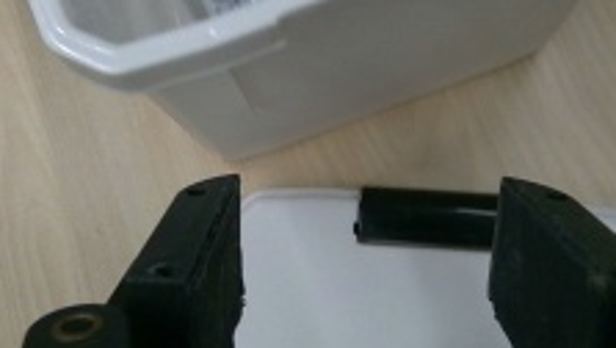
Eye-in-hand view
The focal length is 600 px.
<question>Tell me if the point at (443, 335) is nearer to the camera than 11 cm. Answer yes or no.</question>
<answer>no</answer>
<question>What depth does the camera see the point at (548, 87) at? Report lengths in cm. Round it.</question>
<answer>26 cm</answer>
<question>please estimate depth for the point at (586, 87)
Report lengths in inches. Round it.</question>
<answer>10 in</answer>
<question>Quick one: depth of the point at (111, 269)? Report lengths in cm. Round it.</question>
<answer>26 cm</answer>
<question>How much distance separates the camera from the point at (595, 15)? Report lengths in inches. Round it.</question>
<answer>11 in</answer>
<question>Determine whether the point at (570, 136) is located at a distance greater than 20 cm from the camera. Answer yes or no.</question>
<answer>yes</answer>
